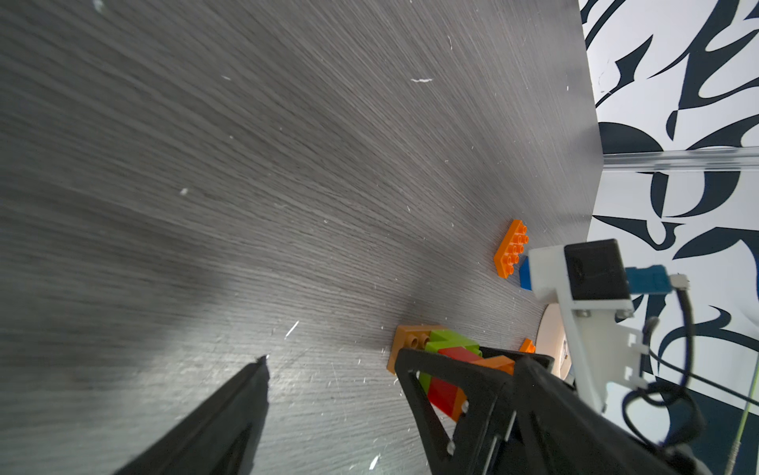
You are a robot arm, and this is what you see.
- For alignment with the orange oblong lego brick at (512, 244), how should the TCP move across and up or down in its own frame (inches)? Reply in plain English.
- Move the gripper 6.0 inches right and 2.8 inches down.
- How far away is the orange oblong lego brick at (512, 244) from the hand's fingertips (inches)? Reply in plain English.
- 10.7 inches away.
